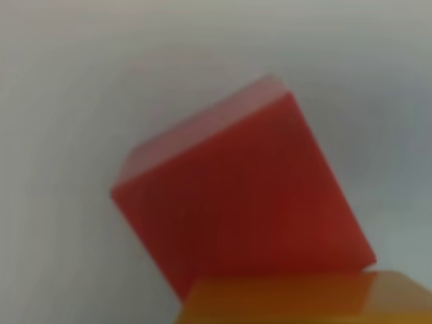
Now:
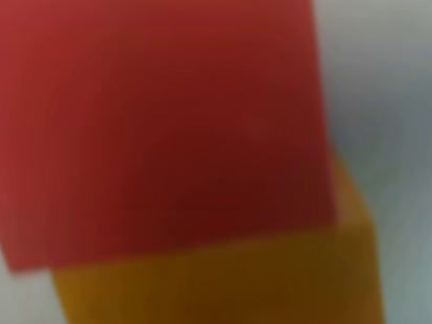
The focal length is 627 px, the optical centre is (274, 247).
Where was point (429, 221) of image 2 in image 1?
[380, 241]
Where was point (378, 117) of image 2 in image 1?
[351, 169]
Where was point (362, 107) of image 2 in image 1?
[341, 161]
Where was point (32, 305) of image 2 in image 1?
[100, 280]
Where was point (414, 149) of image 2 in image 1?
[374, 192]
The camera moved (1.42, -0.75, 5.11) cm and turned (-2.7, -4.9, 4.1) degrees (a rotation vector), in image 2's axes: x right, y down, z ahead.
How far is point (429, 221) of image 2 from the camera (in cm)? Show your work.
In image 1: (380, 241)
Lens distortion: small
Corrected for the turn = (380, 241) rotated by (2.7, 4.9, -4.1) degrees = (435, 201)
Parallax in y = 201 − 221 = -20 px
Pixels from centre = 201 − 247 = -46 px
Depth = (focal length × move down − pixels from centre × move ahead) / parallax = (627 × (-0.75) − (-46) × 5.11) / (-20) = (-470.25 − (-235.06)) / (-20) = -235.19 / (-20) = 11.8 cm
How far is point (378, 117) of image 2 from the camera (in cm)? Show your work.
In image 1: (351, 169)
Lens distortion: small
Corrected for the turn = (351, 169) rotated by (2.7, 4.9, -4.1) degrees = (400, 130)
Parallax in x = 400 − 378 = 22 px
Pixels from centre = 400 − 274 = 126 px
Depth = (focal length × move right − pixels from centre × move ahead) / parallax = (627 × 1.42 − 126 × 5.11) / 22 = (890.34 − 643.86) / 22 = 246.48 / 22 = 11.2 cm
